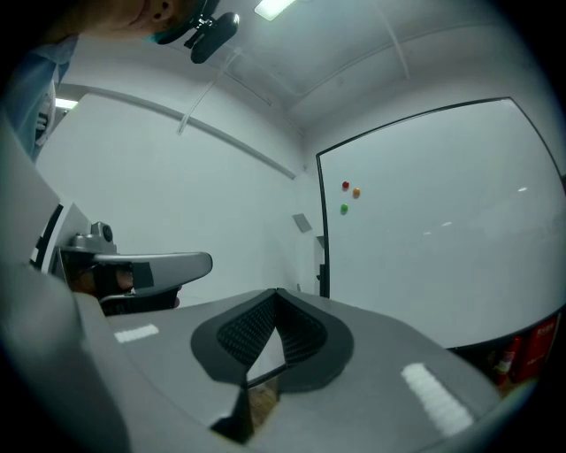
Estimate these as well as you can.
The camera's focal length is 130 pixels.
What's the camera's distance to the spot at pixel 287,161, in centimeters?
Around 141 centimeters.
